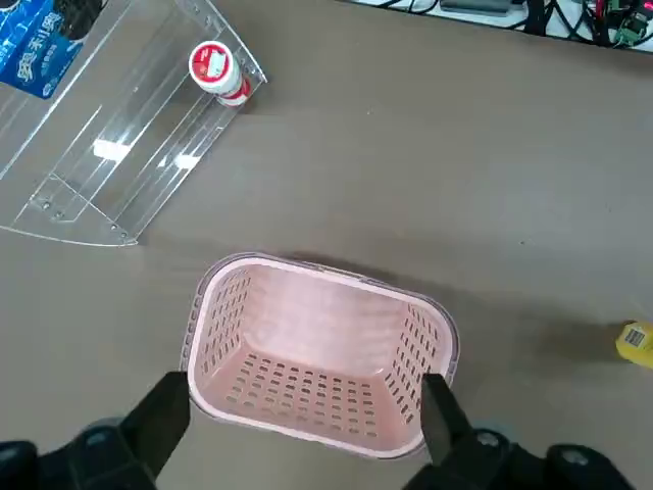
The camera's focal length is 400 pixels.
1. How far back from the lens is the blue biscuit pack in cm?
33.8
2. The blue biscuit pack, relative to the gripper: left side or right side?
left
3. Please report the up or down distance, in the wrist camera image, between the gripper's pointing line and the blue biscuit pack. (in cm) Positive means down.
-21.3
